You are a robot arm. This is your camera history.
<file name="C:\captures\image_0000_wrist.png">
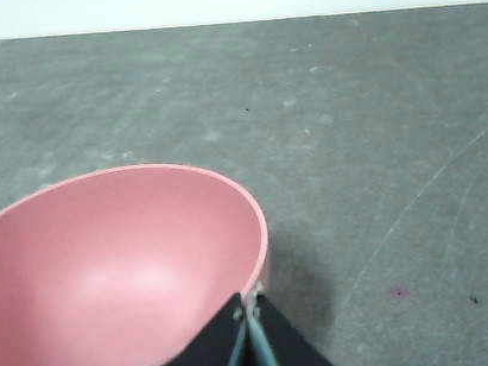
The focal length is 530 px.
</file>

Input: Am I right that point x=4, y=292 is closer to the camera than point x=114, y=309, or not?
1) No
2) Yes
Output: 2
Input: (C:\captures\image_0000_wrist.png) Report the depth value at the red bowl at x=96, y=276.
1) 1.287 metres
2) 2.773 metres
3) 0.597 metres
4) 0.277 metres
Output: 4
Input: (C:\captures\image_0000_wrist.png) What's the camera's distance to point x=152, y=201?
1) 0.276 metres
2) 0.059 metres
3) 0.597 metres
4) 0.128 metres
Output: 1
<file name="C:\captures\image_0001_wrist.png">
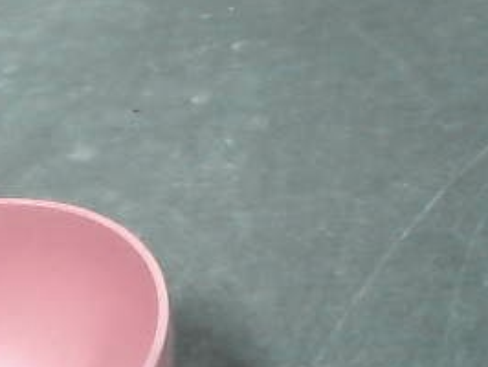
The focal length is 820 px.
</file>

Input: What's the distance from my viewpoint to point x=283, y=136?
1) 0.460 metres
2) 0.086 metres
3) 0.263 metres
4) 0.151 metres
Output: 1
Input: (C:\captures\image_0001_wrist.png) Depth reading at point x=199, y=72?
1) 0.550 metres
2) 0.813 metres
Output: 1
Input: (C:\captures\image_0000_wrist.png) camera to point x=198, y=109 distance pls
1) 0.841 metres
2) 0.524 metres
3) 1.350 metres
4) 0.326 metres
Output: 2
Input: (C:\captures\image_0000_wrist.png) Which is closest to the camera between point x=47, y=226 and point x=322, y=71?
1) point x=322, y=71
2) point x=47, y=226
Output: 2
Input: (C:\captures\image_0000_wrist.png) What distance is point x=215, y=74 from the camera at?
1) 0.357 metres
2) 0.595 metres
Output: 2
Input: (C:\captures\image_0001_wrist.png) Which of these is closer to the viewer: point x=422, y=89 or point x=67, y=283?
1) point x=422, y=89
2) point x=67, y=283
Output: 2
